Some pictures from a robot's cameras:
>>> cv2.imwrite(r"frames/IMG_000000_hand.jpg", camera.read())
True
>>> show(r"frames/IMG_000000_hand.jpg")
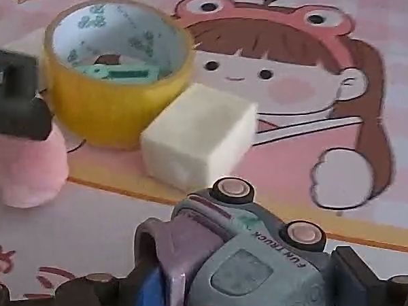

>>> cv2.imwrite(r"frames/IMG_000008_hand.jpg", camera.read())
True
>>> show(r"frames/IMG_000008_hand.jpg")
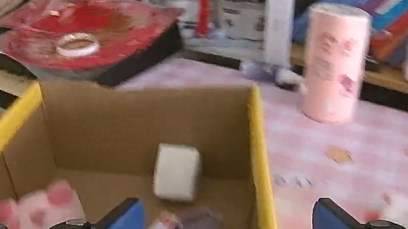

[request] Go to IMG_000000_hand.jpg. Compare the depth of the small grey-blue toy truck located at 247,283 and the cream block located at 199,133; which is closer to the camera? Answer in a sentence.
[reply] Measured from the camera, the closer of the small grey-blue toy truck located at 247,283 and the cream block located at 199,133 is the small grey-blue toy truck.
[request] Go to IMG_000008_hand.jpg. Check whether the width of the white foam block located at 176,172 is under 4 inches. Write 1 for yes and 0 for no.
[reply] 1
